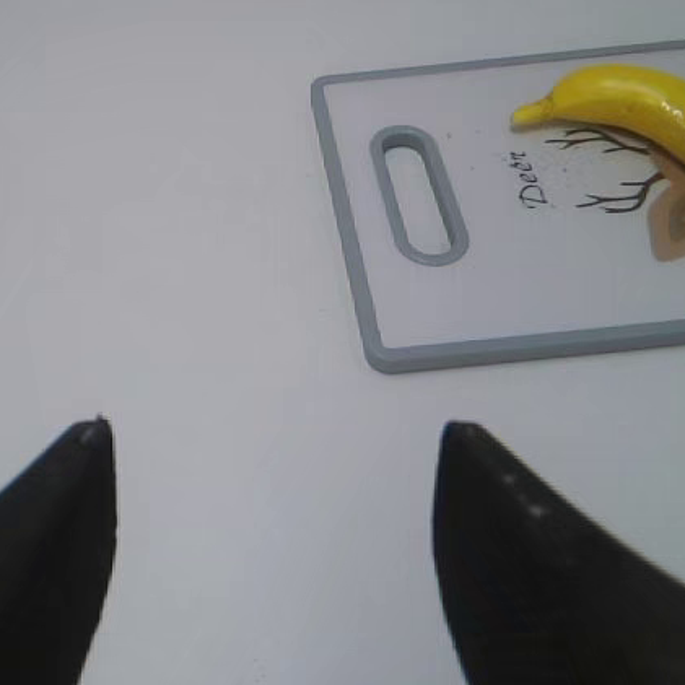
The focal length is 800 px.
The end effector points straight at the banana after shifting 222 mm right and 1 mm up.
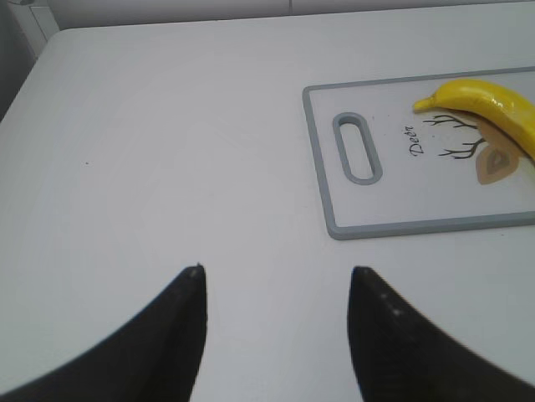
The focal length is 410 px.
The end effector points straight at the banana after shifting 232 mm right and 6 mm up.
